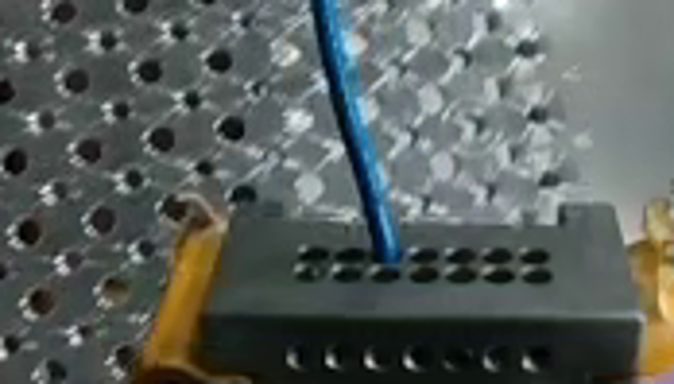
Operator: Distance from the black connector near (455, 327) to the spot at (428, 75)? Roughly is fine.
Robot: Approx. 10 inches.
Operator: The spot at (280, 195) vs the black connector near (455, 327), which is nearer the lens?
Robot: The black connector near (455, 327).
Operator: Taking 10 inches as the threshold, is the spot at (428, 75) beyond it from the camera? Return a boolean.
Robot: True
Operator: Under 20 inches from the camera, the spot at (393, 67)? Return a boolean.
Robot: True
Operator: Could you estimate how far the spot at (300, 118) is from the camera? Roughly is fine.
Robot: Approx. 14 inches.
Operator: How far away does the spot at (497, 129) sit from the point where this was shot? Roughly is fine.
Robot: Approx. 14 inches.
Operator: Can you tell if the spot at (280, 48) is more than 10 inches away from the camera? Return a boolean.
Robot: True
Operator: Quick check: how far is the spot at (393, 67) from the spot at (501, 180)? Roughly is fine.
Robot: Approx. 2 inches.
